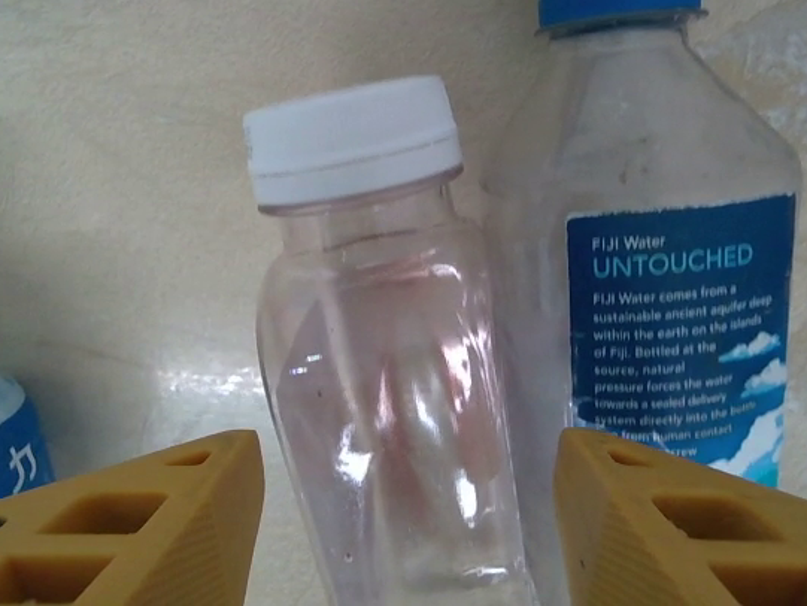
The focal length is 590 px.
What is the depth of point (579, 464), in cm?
8.2
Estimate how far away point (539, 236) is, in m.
0.100
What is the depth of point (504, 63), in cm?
14.2
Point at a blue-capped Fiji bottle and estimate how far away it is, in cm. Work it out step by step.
Location: (663, 233)
Opposite edges: (493, 253), (793, 232)
Span in the image = √((793 - 493)² + (253 - 232)²) = 301 px
Physical span ≈ 5.0 cm
Distance from the camera = focal length × physical span / span in the image = 590 × 5.0 / 301 = 9.8 cm
